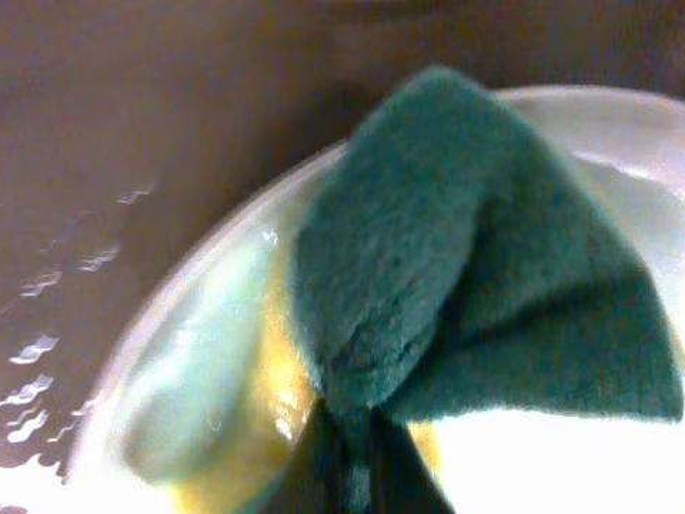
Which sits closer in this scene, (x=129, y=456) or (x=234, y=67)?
(x=234, y=67)

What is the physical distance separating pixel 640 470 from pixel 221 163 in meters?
0.155

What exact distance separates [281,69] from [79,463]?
104mm

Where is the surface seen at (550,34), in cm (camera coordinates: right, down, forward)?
(4.3, -4.6, 9.4)

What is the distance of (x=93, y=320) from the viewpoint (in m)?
0.103

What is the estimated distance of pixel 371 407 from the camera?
0.276ft

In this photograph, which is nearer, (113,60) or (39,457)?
(113,60)

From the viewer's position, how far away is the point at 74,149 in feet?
0.298

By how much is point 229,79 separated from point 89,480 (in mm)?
102

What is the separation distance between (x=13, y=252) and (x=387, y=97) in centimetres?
8.2

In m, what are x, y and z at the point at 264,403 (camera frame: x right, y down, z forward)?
(-0.019, 0.035, 0.113)

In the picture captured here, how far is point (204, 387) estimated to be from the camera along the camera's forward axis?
0.111 meters

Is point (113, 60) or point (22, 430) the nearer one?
point (113, 60)

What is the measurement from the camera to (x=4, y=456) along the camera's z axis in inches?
4.37

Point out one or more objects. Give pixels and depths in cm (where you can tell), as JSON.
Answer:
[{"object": "plate", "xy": [174, 336], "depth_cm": 10.6}, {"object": "sponge", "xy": [474, 271]}]

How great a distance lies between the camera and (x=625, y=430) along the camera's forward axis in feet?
0.443

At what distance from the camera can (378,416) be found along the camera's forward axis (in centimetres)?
8.2

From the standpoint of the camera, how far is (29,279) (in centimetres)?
9.8
